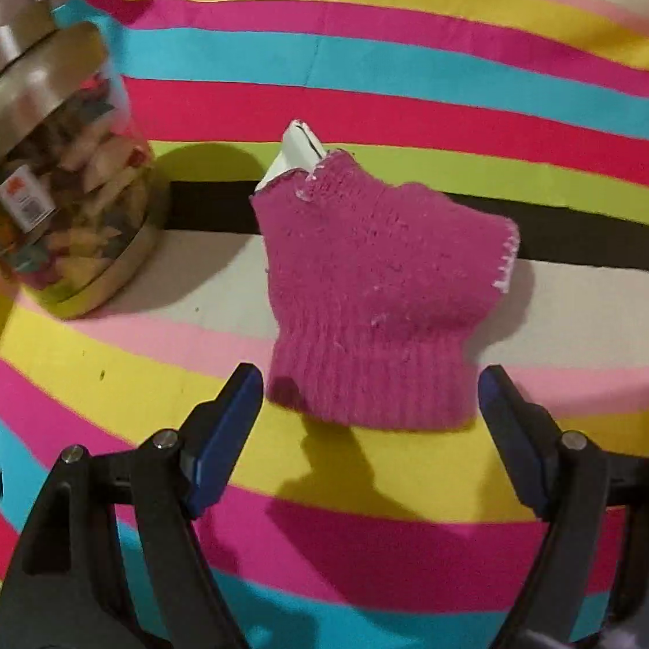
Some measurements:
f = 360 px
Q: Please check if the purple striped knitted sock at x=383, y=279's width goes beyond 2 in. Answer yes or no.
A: yes
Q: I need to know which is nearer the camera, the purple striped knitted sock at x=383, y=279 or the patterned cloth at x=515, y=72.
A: purple striped knitted sock
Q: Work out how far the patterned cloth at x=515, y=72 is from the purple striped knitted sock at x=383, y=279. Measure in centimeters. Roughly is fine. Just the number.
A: 27
